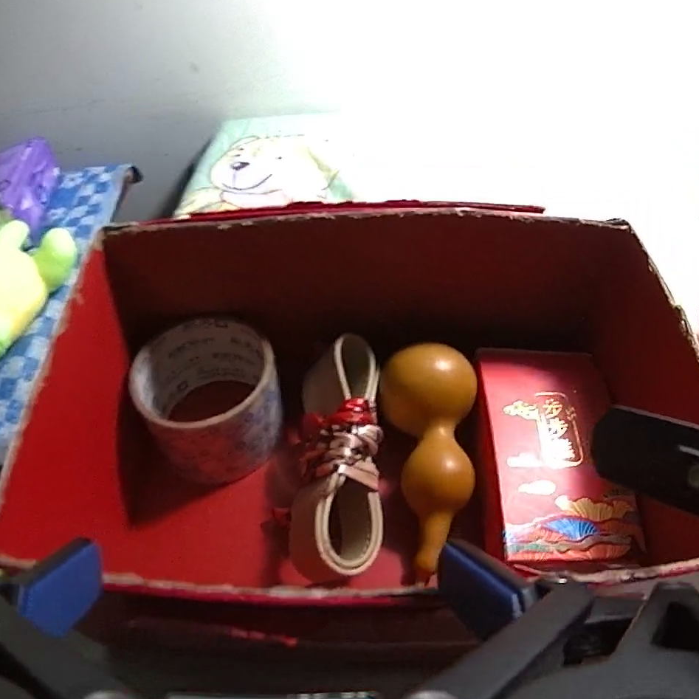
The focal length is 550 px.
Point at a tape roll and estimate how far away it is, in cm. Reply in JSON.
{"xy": [222, 448], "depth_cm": 29.1}
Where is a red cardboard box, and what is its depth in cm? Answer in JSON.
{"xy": [190, 554], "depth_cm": 29.7}
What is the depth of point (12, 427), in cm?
39.3
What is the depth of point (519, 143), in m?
0.527
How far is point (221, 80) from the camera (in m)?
0.578
